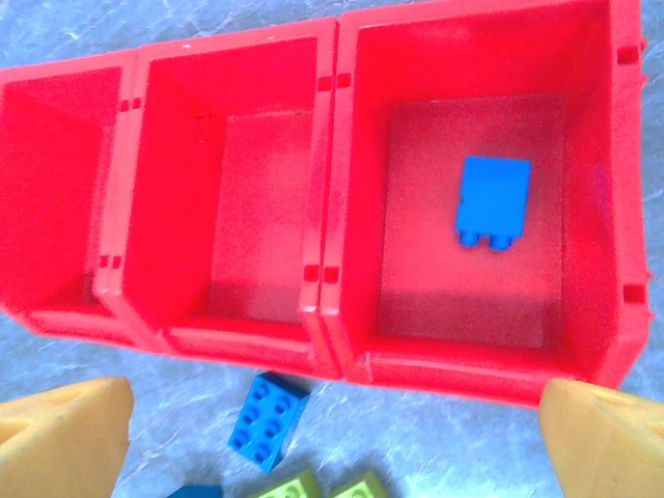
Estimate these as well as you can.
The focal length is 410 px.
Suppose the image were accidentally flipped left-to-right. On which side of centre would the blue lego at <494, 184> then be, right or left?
left
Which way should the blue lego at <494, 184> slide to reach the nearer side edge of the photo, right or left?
right
